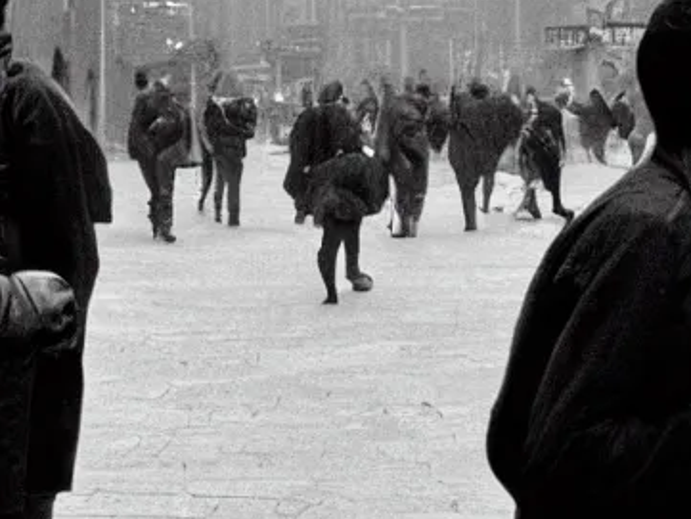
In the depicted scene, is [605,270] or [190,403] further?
[190,403]

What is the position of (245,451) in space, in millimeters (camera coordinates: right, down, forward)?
(-375, 727, 8864)

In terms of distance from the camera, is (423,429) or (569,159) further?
(569,159)

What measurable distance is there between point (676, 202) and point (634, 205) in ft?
0.18

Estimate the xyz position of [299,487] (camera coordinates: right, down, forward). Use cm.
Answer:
(-16, 78, 798)

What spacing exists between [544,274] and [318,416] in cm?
697

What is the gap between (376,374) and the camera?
1130 cm

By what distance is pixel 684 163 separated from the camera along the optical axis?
2.95 m

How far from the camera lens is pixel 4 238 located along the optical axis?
4056mm

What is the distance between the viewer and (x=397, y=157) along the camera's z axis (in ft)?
74.3

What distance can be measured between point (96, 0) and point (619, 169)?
382 inches

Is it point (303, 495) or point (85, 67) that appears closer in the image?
point (303, 495)

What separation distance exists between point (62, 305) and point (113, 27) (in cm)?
4469

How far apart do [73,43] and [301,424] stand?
29.3 meters

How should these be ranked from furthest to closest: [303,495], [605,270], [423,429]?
[423,429]
[303,495]
[605,270]

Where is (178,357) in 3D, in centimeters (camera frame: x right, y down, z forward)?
(-86, 51, 1215)

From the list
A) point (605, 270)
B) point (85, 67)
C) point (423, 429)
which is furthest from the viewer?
point (85, 67)

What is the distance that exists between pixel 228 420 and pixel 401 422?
73cm

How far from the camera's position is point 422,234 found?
22973 millimetres

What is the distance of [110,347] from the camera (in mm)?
12678

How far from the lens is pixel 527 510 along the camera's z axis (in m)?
2.88

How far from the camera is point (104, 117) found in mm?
42799

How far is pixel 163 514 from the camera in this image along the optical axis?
7507 millimetres
